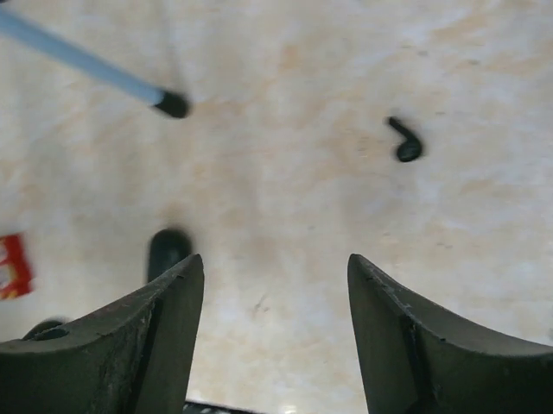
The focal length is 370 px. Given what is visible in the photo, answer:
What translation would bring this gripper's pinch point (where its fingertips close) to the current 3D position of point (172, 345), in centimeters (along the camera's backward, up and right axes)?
(4.5, -1.7, -2.9)

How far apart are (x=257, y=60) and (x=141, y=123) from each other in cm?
12.1

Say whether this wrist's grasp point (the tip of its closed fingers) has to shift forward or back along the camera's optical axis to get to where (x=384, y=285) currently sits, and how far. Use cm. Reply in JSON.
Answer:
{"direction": "back", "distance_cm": 4.2}

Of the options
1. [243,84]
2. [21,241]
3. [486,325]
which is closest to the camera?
[486,325]

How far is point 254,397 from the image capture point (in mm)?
314

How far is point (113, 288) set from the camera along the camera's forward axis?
0.37 metres

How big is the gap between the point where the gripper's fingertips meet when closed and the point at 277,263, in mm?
138

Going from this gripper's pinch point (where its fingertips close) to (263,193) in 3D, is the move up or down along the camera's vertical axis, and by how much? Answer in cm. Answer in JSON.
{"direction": "up", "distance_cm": 3.2}

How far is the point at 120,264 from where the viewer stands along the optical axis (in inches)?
14.17

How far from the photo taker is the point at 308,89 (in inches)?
10.05

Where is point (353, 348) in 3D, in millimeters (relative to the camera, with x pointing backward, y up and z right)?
(-268, -102, 56)

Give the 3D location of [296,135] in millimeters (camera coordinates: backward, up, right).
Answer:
(-264, 50, 15)

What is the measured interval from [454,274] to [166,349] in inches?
7.63

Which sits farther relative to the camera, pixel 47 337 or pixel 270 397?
pixel 270 397

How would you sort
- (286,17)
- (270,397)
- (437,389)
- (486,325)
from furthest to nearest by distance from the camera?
(270,397) > (286,17) > (486,325) > (437,389)

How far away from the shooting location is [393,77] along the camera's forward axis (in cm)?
23.0

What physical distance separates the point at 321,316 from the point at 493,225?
0.432 ft

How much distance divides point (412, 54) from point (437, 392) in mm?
211

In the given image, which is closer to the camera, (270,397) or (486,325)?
(486,325)

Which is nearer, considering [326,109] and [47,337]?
[47,337]

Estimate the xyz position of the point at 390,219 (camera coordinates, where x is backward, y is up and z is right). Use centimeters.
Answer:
(-24.4, -0.8, 7.5)

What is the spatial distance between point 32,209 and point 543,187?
1.510 ft

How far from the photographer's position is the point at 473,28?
0.684 ft

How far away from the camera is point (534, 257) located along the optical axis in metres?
0.21

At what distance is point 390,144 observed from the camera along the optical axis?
9.33 inches

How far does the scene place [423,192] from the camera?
232mm

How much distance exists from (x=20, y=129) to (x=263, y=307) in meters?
0.32
